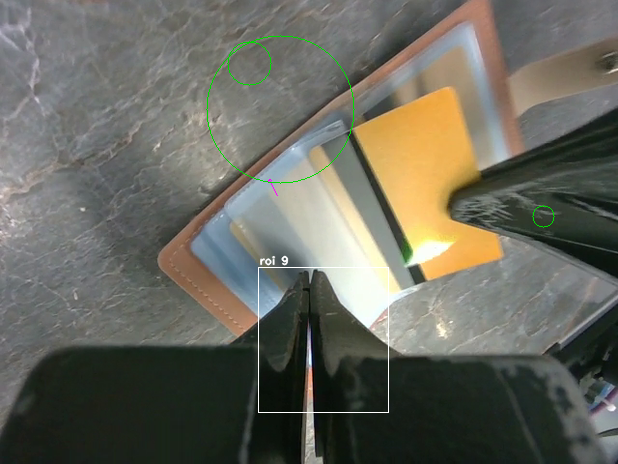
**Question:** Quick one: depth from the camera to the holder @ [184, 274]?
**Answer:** That's 5.3 inches.

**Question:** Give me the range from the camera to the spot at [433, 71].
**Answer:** The camera is 6.1 inches from the spot at [433, 71].

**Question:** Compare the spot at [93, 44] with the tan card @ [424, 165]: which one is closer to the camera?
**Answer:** It looks like the spot at [93, 44] is nearer.

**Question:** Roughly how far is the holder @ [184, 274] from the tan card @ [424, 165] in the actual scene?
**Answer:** Straight line: 3.8 inches.

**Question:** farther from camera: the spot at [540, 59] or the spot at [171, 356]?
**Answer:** The spot at [540, 59], I'd say.

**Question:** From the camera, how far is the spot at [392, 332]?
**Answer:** About 8.2 inches from the camera.

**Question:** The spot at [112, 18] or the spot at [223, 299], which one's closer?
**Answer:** The spot at [112, 18] is closest.

